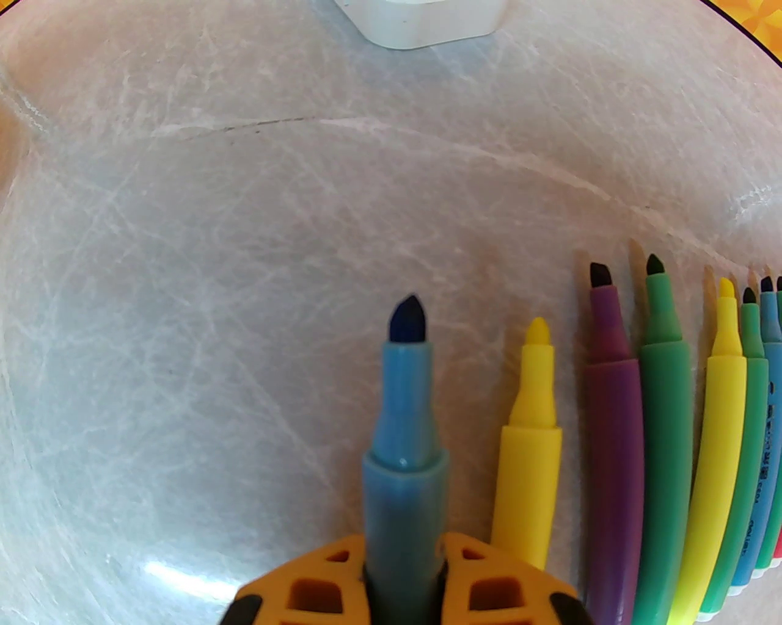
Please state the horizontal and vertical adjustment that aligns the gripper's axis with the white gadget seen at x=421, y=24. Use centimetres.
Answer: Go 0.6 cm to the right and 12.5 cm up.
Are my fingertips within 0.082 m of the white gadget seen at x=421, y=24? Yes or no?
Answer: no
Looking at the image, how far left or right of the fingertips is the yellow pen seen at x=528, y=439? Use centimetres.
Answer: 2.8 cm to the right, roughly.
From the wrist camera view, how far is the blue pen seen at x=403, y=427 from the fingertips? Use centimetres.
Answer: Looks like 4.6 cm.
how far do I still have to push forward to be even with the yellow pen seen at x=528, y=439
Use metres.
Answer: About 0.010 m.
